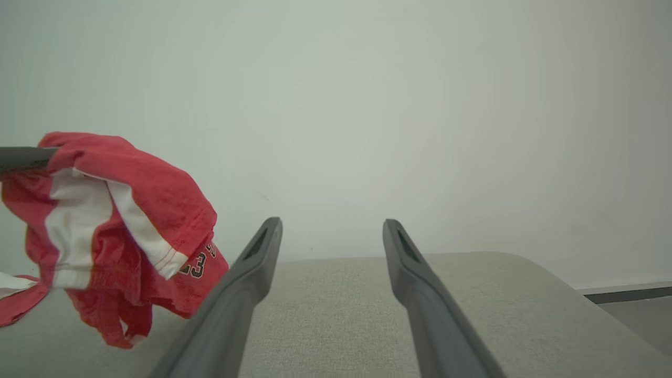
Operator: Answer this for the image: the point at [325, 230] closer to the camera than the point at [274, 318]?
Robot: no
Operator: Answer this for the image: the point at [602, 259] closer to the camera than the point at [370, 37]?
Robot: no
Operator: Answer this for the image: the point at [552, 343] closer to the camera than the point at [619, 130]?
Robot: yes
Operator: Where along the depth axis is the point at [323, 65], counting from the camera? In cm, please.
Robot: 62.3 centimeters
Operator: Based on this photo, what's the distance between the point at [323, 65] and the point at [552, 343]? In cm, please.
Robot: 64.1 centimeters
Operator: The point at [325, 230] is how far from the point at [274, 318]? In cm, please.
Robot: 40.7 centimeters
Operator: How far is the point at [602, 259] from the point at [370, 37]? In cm, please.
Robot: 89.0 centimeters
